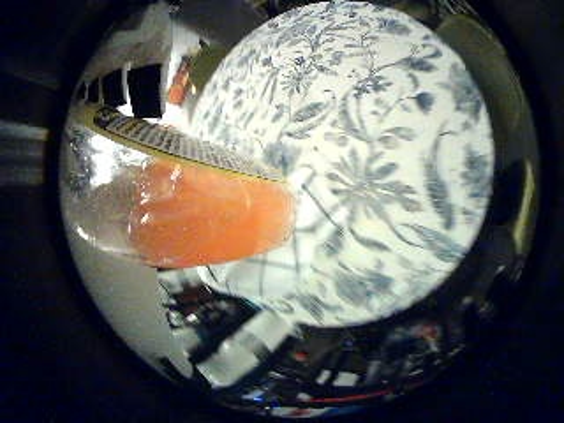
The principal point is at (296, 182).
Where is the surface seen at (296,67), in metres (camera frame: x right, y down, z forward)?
(-0.007, -0.226, 0.225)

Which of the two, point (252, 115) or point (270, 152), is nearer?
point (270, 152)

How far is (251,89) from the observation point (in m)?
0.286

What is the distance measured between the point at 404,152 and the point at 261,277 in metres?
0.269

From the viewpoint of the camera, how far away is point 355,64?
0.169m

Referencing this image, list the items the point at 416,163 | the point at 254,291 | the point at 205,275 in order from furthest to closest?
the point at 205,275 → the point at 254,291 → the point at 416,163

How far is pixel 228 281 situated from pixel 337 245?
186 millimetres

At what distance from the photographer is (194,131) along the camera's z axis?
0.467 metres

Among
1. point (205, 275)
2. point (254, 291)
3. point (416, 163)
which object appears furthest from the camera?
point (205, 275)

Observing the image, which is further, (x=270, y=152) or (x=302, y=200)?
(x=270, y=152)

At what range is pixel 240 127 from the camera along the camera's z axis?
28.6cm

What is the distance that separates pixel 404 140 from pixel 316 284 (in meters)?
0.255

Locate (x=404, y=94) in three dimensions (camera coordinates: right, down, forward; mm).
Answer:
(148, -117, 135)

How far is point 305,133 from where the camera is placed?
0.206 metres

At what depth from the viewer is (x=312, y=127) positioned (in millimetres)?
201

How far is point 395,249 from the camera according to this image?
135 mm

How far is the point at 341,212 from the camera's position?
0.548ft

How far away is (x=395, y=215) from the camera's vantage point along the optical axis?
0.140m

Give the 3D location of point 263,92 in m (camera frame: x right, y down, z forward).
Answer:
(-0.083, -0.191, 0.262)

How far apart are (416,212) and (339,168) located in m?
0.119

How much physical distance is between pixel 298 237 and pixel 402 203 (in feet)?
0.475

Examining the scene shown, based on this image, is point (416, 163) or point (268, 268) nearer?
point (416, 163)

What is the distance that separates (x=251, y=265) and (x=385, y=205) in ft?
0.707
